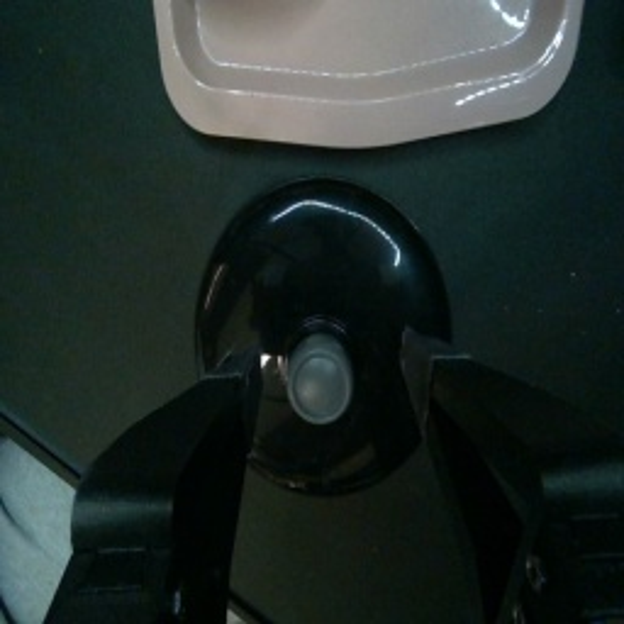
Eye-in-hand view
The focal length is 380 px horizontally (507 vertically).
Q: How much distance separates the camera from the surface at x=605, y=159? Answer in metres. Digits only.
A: 0.160
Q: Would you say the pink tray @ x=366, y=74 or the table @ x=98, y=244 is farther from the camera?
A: table
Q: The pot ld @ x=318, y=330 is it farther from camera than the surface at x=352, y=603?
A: no
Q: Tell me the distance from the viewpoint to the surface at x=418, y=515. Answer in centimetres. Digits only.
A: 20.1
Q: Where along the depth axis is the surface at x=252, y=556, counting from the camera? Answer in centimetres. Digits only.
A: 21.3
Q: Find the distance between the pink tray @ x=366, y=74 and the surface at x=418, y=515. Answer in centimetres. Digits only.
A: 16.3
